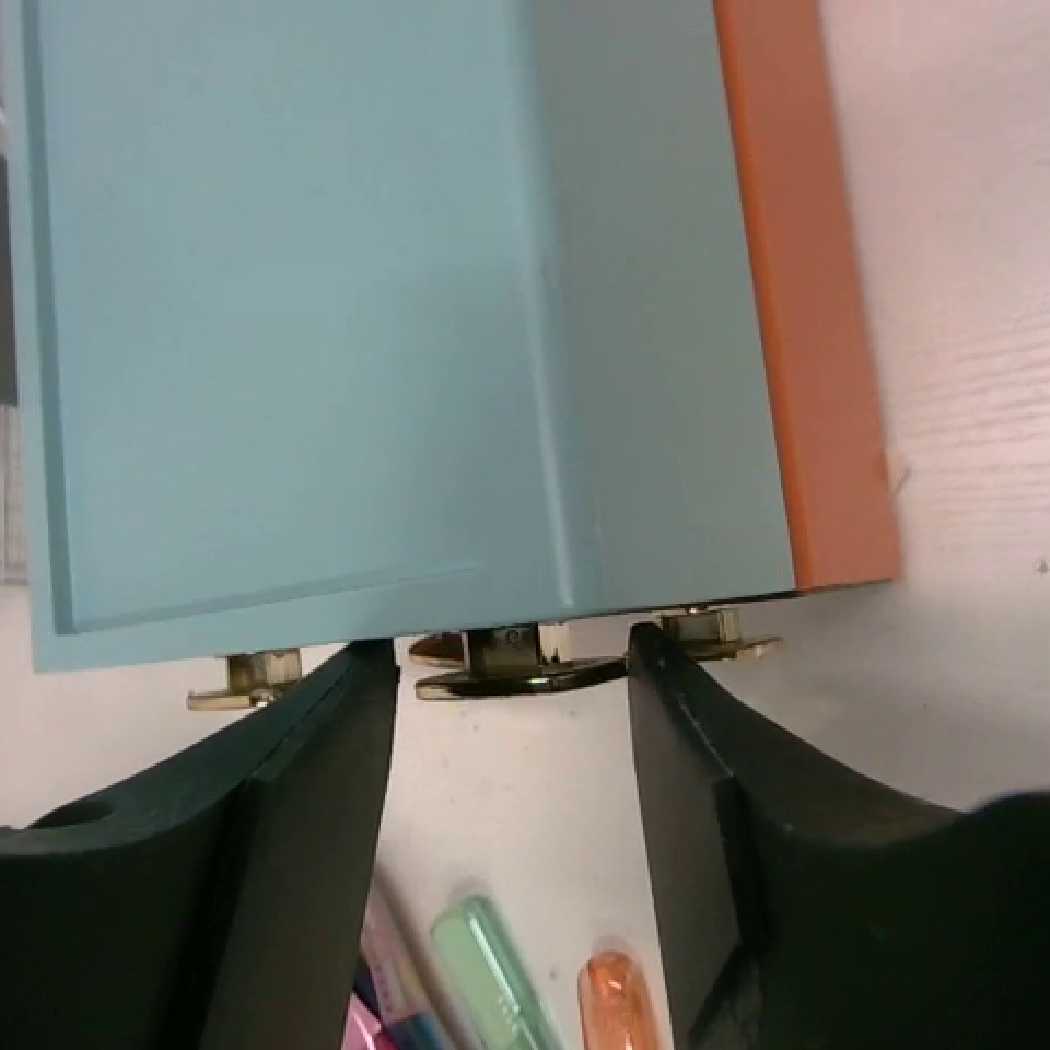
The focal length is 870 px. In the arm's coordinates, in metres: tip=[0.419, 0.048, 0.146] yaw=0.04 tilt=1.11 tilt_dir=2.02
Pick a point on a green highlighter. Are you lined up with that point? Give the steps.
Green highlighter: at (477, 952)
Spot straight below the gripper: (529, 642)
Offset right in the picture ~ -0.116 m
Offset up in the picture ~ -0.113 m
Picture right, in the arm's axes = (cos(yaw), sin(yaw)) = (cos(0.04), sin(0.04)) = (0.999, 0.040)
Picture up, in the arm's axes = (-sin(yaw), cos(yaw)) = (-0.040, 0.999)
Move = offset right * picture right + offset up * picture up = -0.116 * (0.999, 0.040) + (-0.113) * (-0.040, 0.999) = (-0.111, -0.118) m
Goal = tip + move = (0.419, 0.048) + (-0.111, -0.118) = (0.308, -0.070) m
Length of the move = sqrt((-0.111)**2 + (-0.118)**2) = 0.162 m
Lined up (within 0.02 m)? 0.162 >= 0.02, so no
